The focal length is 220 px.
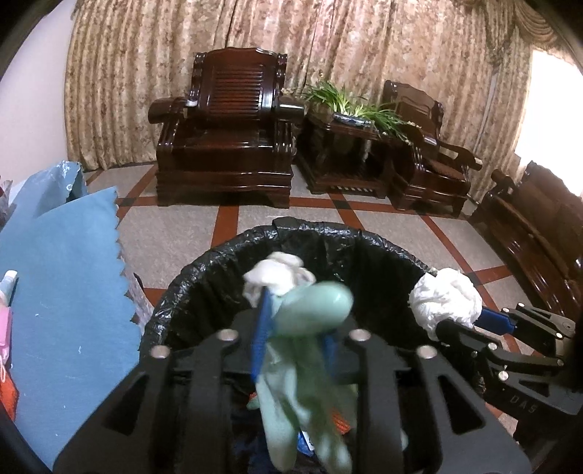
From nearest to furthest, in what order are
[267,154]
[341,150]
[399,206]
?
[267,154] < [399,206] < [341,150]

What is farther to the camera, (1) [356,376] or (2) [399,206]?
(2) [399,206]

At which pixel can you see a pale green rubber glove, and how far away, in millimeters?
(310, 365), 93 millimeters

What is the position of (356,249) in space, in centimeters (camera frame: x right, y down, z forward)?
(8.1, 1.3, 28.0)

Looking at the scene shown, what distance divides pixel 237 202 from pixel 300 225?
3.620 feet

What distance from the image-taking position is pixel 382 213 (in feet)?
4.789

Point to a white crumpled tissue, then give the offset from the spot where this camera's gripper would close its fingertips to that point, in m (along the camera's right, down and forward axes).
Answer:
(277, 277), offset (-0.009, -0.013, -0.003)

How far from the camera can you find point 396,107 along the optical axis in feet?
5.193

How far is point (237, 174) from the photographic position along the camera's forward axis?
1.151m

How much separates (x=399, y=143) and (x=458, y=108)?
1.434 m

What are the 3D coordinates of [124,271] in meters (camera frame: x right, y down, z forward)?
(-0.214, 0.040, 0.222)

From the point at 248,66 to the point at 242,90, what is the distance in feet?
0.695

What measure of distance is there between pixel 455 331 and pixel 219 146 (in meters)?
1.205

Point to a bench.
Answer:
(536, 233)

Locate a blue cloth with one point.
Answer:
(66, 292)

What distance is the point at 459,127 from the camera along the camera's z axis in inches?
73.00

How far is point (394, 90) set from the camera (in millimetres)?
1527

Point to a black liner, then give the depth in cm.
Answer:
(204, 277), 20.3 cm

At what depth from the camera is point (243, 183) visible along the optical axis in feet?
3.904

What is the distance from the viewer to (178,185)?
1.124m

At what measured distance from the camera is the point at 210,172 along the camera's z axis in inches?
43.86

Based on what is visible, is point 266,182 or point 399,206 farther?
point 399,206
